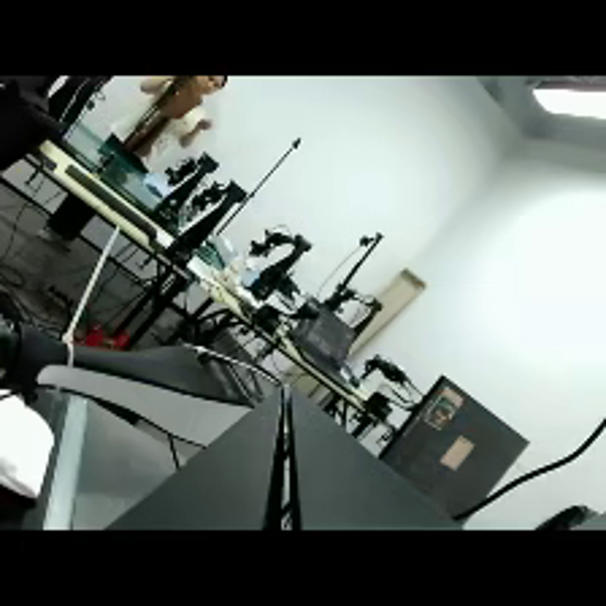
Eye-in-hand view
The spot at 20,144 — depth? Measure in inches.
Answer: 67.9 inches from the camera.
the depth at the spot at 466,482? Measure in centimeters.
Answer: It's 166.5 centimeters away.
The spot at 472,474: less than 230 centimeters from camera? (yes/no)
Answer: Yes.
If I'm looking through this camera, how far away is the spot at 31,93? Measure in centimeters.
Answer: Around 167.7 centimeters.
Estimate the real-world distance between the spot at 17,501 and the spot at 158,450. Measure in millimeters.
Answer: roughly 475 millimeters
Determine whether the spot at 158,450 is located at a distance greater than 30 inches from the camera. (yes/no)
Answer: Yes.
